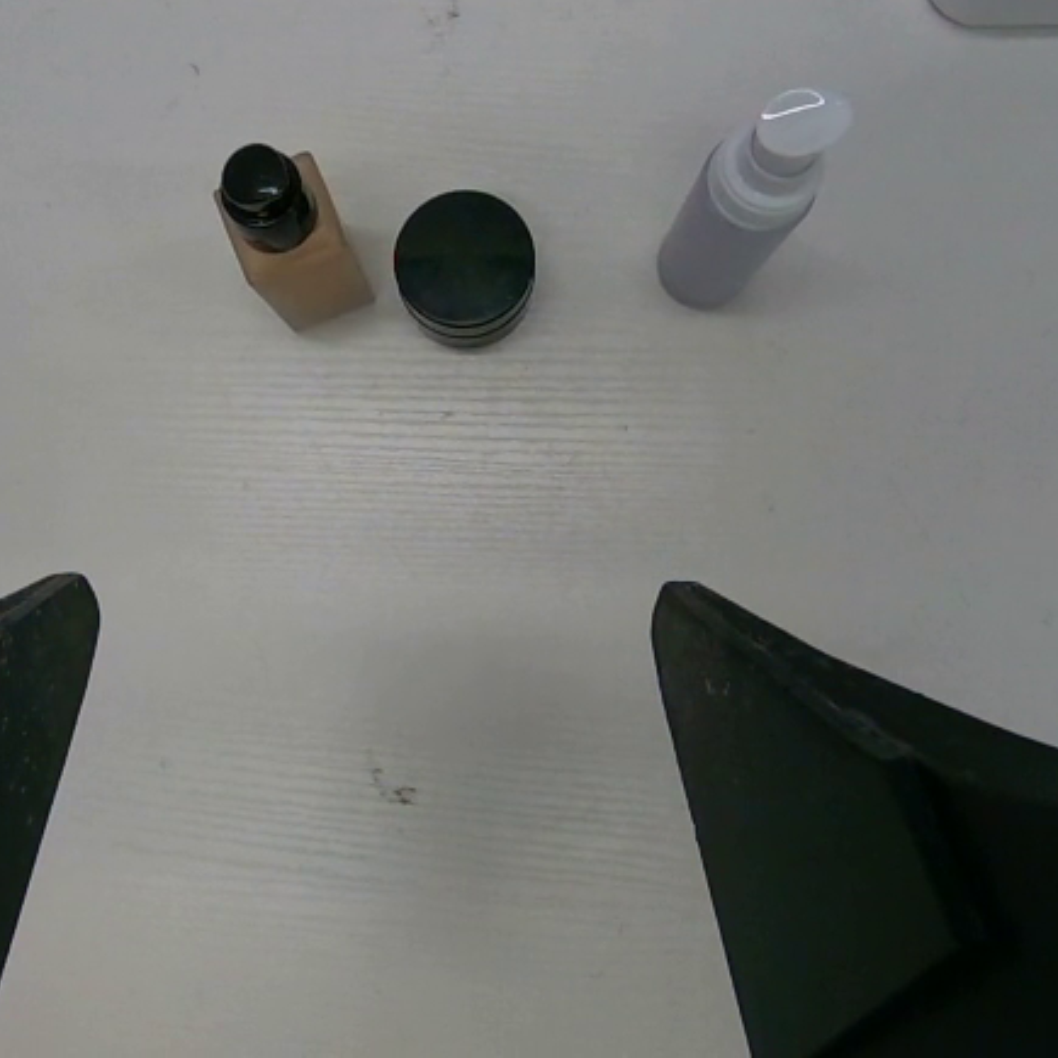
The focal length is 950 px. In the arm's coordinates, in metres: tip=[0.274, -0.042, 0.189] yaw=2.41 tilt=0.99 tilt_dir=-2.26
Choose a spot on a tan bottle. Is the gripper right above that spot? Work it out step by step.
Tan bottle: pixel (293, 239)
Where the gripper would land: (428, 593)
Offset right in the picture ~ -0.034 m
Offset up in the picture ~ 0.097 m
Picture right, in the arm's axes = (cos(yaw), sin(yaw)) = (cos(2.41), sin(2.41)) = (-0.744, 0.668)
Picture up, in the arm's axes = (-sin(yaw), cos(yaw)) = (-0.668, -0.744)
Move = offset right * picture right + offset up * picture up = -0.034 * (-0.744, 0.668) + 0.097 * (-0.668, -0.744) = (-0.040, -0.095) m
New position = tip + move = (0.274, -0.042) + (-0.040, -0.095) = (0.234, -0.137) m
Distance to move = sqrt((-0.040)**2 + (-0.095)**2) = 0.103 m
Lined up (within 0.02 m)? 0.103 >= 0.02, so no
